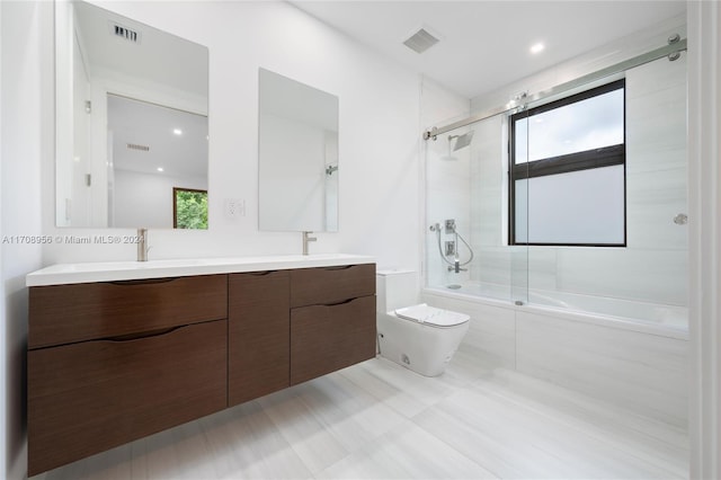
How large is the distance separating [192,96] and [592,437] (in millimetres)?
2718

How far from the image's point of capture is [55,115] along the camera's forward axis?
137 centimetres

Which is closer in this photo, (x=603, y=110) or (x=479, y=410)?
(x=479, y=410)

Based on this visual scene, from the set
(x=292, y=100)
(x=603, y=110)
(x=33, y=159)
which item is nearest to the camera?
(x=33, y=159)

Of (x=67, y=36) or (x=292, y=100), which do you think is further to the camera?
(x=292, y=100)

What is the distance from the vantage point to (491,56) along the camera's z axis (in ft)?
8.66

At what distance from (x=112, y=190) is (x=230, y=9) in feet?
4.11

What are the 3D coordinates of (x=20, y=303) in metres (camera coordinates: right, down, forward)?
(-1.27, 0.24, 1.13)

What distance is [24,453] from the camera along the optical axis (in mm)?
1163

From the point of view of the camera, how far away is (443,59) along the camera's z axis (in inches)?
105

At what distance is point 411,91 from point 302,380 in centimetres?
258

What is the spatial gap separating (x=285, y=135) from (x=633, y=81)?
2691mm

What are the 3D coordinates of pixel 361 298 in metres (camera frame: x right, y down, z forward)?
(0.00, 0.35, 1.85)

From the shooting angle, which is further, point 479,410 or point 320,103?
point 320,103

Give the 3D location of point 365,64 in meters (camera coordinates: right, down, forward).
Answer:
(0.04, -1.43, 2.48)

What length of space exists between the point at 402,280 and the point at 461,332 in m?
0.59

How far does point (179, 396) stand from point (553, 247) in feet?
9.83

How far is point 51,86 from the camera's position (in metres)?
1.36

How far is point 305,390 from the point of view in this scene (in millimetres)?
1890

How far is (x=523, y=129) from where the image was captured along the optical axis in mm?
2564

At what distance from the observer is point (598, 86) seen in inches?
99.1

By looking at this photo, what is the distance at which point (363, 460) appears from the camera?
1.32 meters

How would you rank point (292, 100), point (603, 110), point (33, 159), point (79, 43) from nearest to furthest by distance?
point (33, 159)
point (79, 43)
point (292, 100)
point (603, 110)
